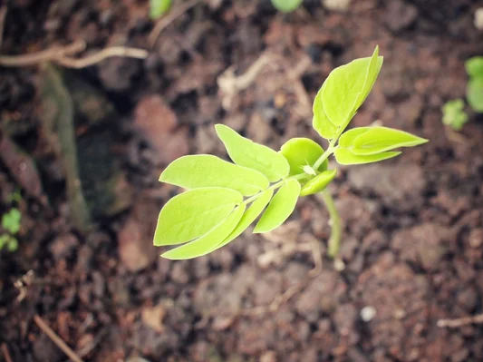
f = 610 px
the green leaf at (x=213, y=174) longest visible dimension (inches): 1.1
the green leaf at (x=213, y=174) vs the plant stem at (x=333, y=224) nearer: green leaf
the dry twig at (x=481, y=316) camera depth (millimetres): 237
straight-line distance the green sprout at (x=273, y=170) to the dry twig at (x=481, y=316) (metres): 0.120
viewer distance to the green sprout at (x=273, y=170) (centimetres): 16.8
